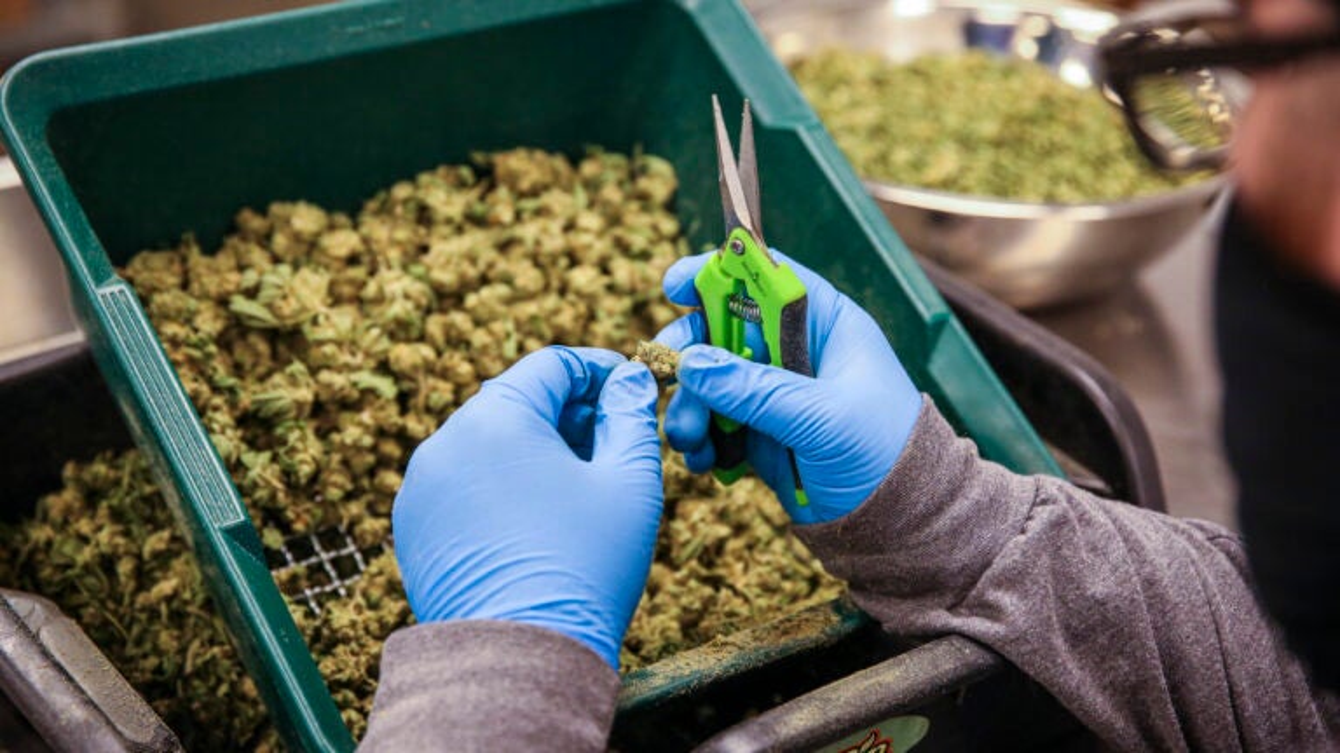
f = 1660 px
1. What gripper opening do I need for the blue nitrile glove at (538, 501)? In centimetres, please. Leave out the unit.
9.4
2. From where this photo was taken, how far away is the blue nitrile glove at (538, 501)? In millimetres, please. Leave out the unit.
600
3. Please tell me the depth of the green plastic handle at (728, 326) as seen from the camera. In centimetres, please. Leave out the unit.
66.2
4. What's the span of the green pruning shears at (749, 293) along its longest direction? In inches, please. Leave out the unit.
6.1
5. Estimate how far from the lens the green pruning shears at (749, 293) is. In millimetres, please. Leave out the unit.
634
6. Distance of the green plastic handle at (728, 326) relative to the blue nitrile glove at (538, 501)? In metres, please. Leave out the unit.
0.115
